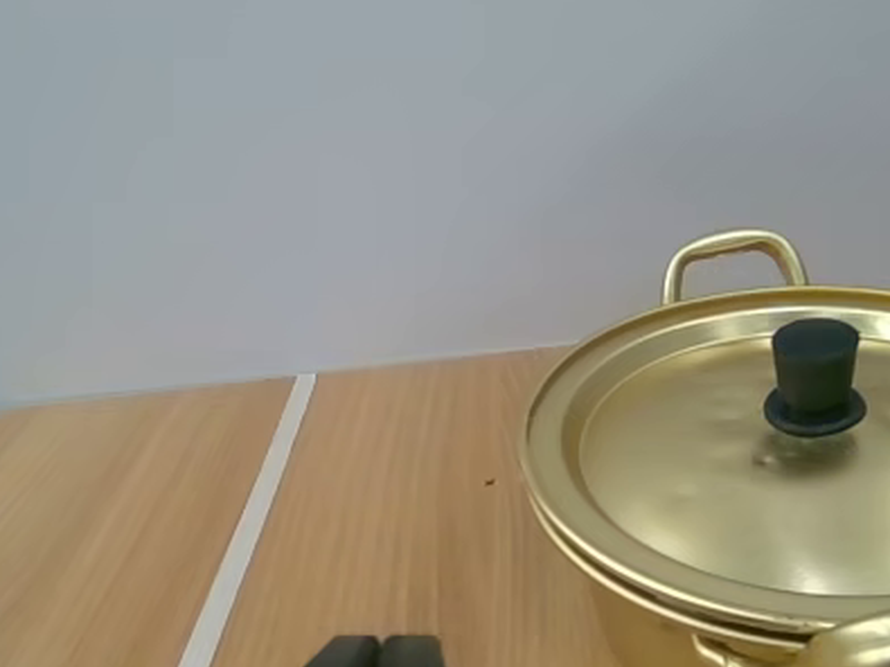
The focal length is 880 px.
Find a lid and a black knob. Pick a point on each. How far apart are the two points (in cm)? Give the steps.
Lid: pixel (805, 456), depth ≈ 23.9 cm
Black knob: pixel (814, 399), depth ≈ 24.2 cm
Difference in the image plane ≈ 1.6 cm
Depth difference = 24.2 - 23.9 = 0.3 cm
Total distance = √(difference in the image plane² + depth difference²) = √(1.6² + 0.3²) = 1.6 cm
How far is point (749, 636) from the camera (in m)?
0.202
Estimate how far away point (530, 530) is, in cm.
35.0
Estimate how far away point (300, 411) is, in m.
0.456
